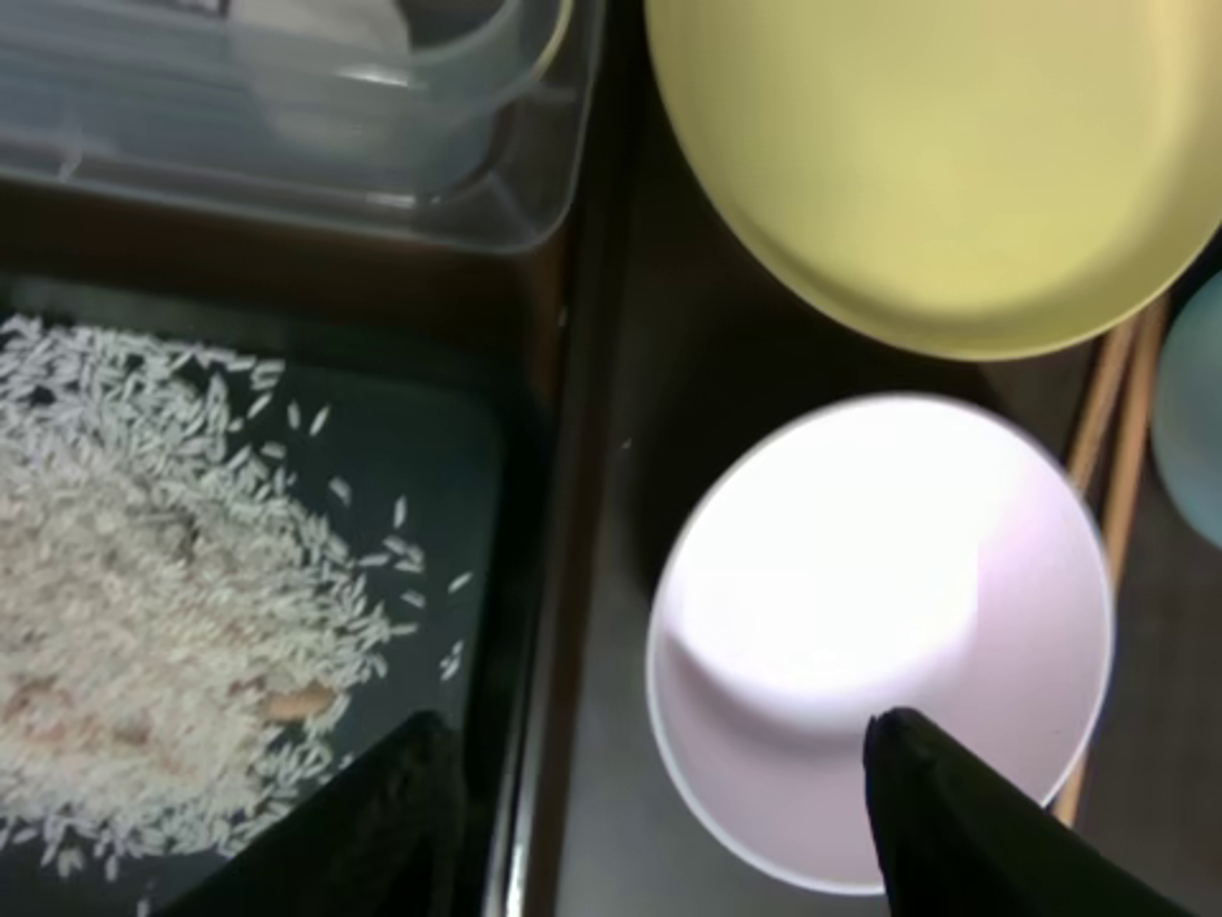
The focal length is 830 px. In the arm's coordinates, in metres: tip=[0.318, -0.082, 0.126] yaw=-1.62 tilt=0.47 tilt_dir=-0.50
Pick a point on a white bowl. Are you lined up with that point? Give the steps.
White bowl: pixel (887, 582)
Where the gripper would land: (548, 565)
Offset right in the picture ~ 0.097 m
Offset up in the picture ~ -0.006 m
Picture right, in the arm's axes = (cos(yaw), sin(yaw)) = (cos(-1.62), sin(-1.62)) = (-0.049, -0.999)
Picture up, in the arm's axes = (-sin(yaw), cos(yaw)) = (0.999, -0.049)
Move = offset right * picture right + offset up * picture up = 0.097 * (-0.049, -0.999) + (-0.006) * (0.999, -0.049) = (-0.011, -0.097) m
New position = tip + move = (0.318, -0.082) + (-0.011, -0.097) = (0.307, -0.179) m
Length of the move = sqrt((-0.011)**2 + (-0.097)**2) = 0.098 m
Lined up (within 0.02 m)? 0.098 >= 0.02, so no
